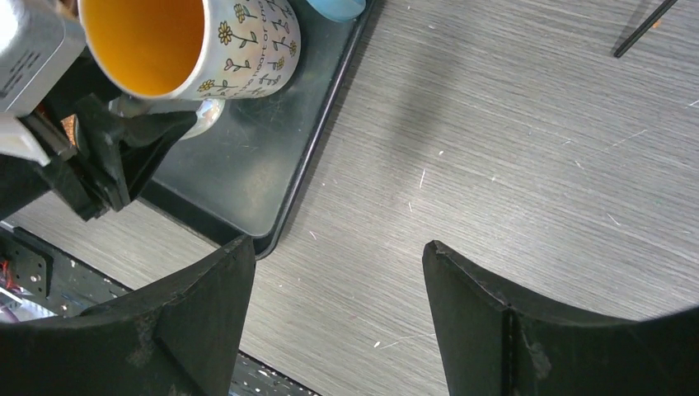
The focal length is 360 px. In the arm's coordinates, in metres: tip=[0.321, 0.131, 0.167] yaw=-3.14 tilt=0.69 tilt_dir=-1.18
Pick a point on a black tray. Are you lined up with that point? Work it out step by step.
Black tray: pixel (224, 186)
Spot straight below the gripper: (396, 180)
Gap right in the picture ≈ -0.167 m
Gap up in the picture ≈ -0.016 m
Picture right, in the arm's axes = (cos(yaw), sin(yaw)) = (cos(-3.14), sin(-3.14)) = (-1.000, -0.002)
Picture up, in the arm's axes = (-sin(yaw), cos(yaw)) = (0.002, -1.000)
Move = gap right * picture right + gap up * picture up = -0.167 * (-1.000, -0.002) + (-0.016) * (0.002, -1.000) = (0.167, 0.016) m
Goal = tip + move = (0.321, 0.131) + (0.167, 0.016) = (0.488, 0.147) m
Distance to move = sqrt(0.167^2 + 0.016^2) = 0.168 m
Lined up (within 0.02 m)? 0.168 >= 0.02, so no
